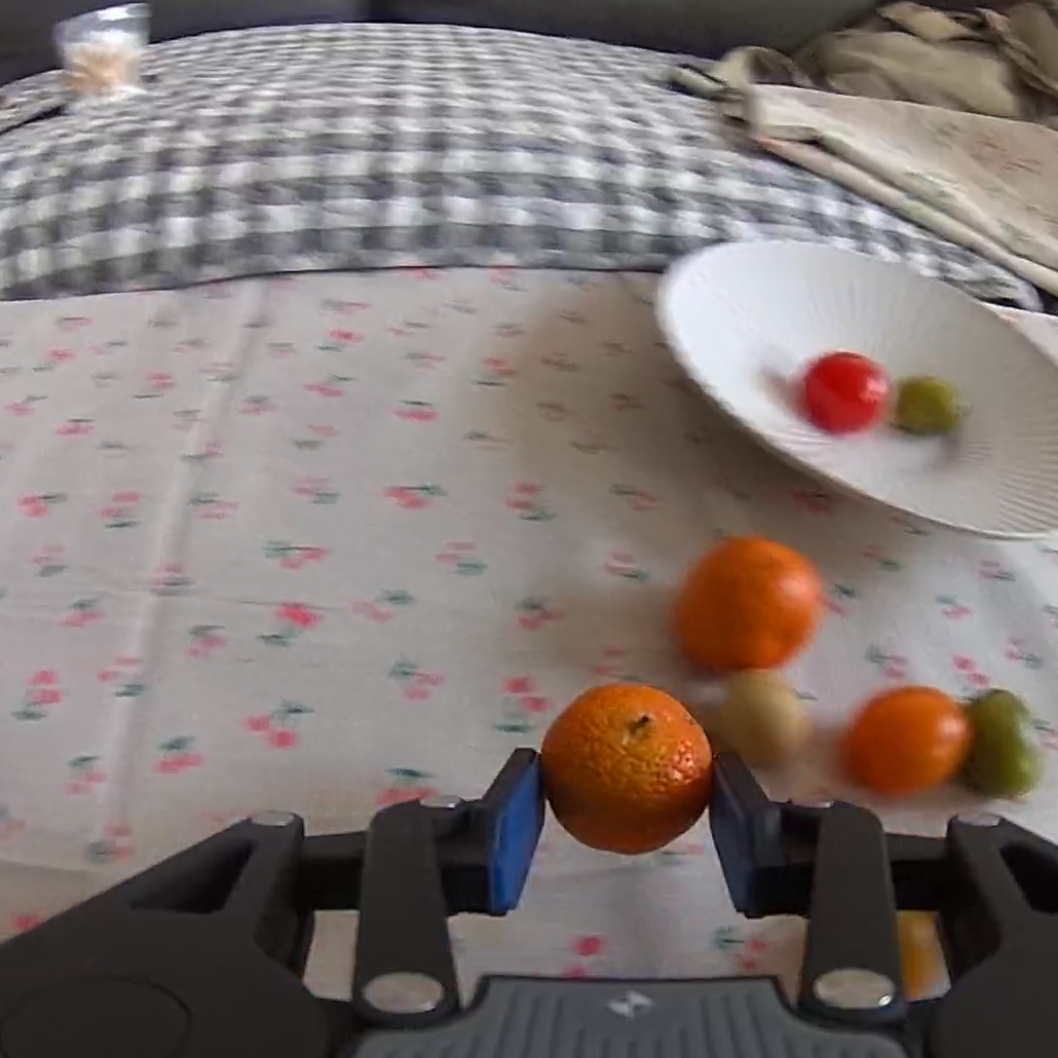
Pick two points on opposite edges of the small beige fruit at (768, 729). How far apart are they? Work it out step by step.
Real size ~ 3.0 cm
Endpoints: (723, 680), (794, 758)
Size in the image = sqrt((794 - 723)**2 + (758 - 680)**2) = 105 px
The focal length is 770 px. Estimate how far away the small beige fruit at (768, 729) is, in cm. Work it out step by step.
Depth = focal length * real size / size in the image = 770 * 3.0 / 105 = 22.0 cm
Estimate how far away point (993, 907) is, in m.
0.072
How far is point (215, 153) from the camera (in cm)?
32.6
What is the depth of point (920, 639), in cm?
26.0
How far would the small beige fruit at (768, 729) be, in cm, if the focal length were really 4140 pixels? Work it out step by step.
Depth = focal length * real size / size in the image = 4140 * 3.0 / 105 = 118.3 cm
